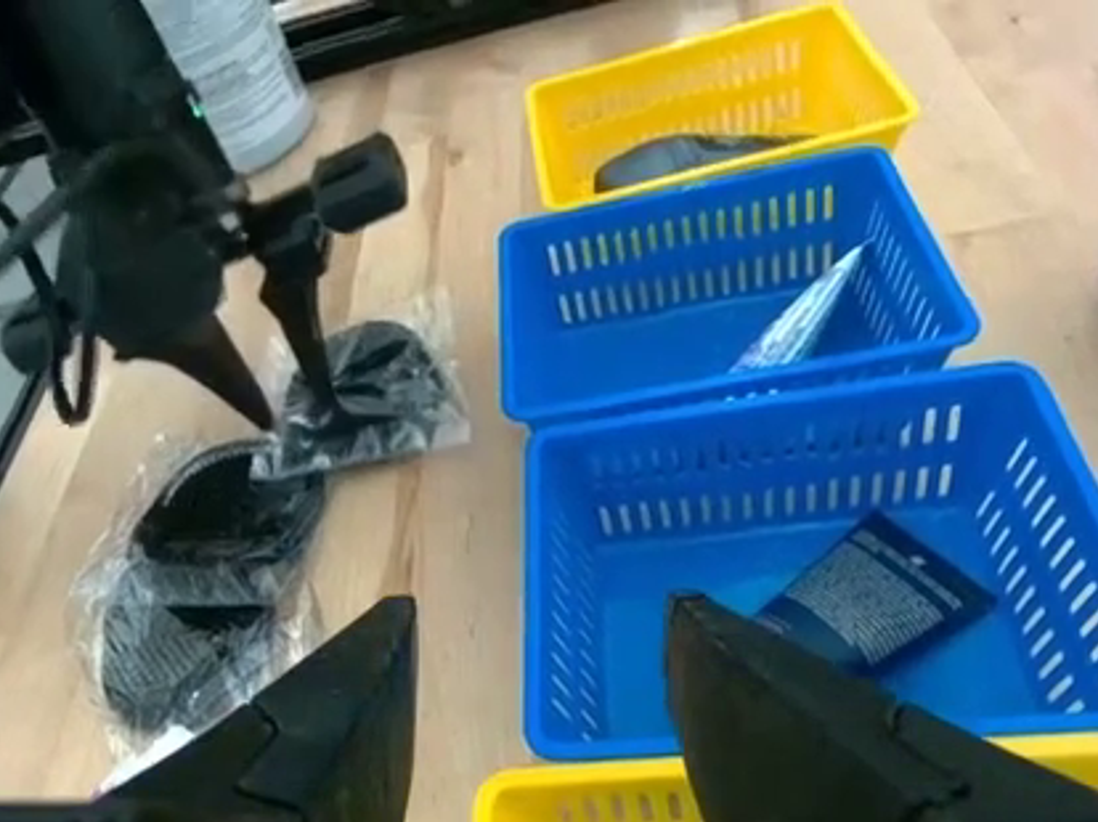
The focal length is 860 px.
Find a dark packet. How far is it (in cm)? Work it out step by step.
Location: (884, 597)
Opposite edges: (826, 555), (912, 649)
Size in the image = sqrt((912 - 826)^2 + (649 - 555)^2) = 127 px
True size: about 3.7 cm
Depth = focal length * true size / size in the image = 860 * 3.7 / 127 = 25.1 cm
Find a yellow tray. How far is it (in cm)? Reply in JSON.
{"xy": [783, 75], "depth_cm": 42.2}
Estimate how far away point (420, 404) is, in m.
0.39
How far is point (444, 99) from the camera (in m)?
0.57
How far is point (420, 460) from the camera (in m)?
0.37
